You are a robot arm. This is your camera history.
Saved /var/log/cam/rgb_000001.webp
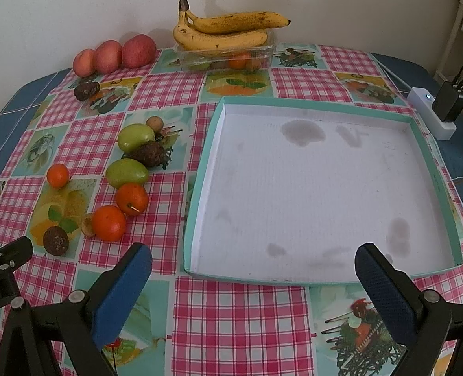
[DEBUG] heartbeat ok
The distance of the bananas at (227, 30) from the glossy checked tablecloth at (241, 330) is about 457 millimetres.
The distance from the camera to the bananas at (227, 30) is 376 millimetres.
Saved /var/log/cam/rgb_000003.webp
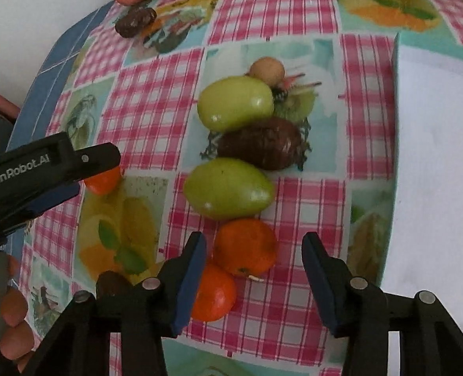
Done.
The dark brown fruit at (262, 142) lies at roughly 132 millimetres from the camera.
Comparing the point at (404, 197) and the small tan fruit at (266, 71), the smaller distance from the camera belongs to the point at (404, 197).
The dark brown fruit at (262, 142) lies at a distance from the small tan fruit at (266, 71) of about 59 millimetres.
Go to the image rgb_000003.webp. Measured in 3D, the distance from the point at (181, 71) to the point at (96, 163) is 122 millimetres.
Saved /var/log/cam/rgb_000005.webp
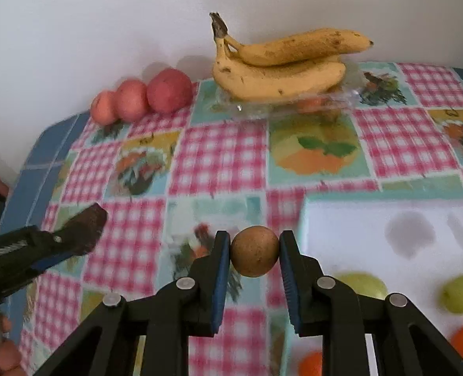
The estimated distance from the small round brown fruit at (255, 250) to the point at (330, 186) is 160 millimetres.
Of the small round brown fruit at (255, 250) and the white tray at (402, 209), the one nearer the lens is the small round brown fruit.
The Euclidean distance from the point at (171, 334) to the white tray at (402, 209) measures 239 millimetres.
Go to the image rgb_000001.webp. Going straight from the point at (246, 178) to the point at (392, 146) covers 217 millimetres.
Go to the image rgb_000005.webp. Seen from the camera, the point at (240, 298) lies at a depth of 215 millimetres.
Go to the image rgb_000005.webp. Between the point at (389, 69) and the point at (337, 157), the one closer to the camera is the point at (337, 157).
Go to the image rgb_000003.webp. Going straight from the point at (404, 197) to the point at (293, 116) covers 93 millimetres.
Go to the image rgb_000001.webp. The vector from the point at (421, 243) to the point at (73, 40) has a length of 845 millimetres.
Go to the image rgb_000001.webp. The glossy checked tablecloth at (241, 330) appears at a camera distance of 188 millimetres.
